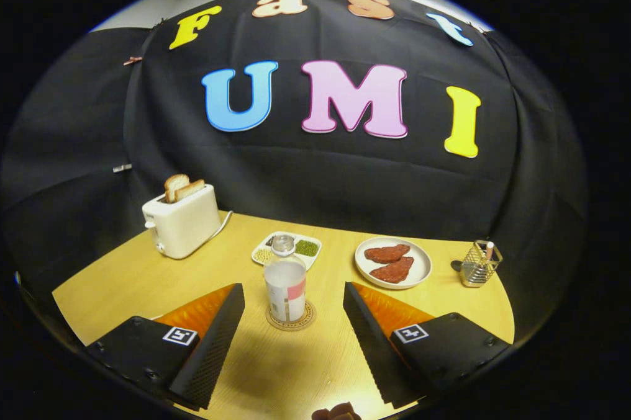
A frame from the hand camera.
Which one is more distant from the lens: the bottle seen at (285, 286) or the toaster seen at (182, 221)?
The toaster sits farther back.
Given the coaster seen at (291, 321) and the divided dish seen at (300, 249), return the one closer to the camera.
The nearer one is the coaster.
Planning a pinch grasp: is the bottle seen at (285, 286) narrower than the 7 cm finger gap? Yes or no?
yes
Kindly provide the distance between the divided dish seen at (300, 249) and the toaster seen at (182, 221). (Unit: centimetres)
Somewhere around 31.9 cm.
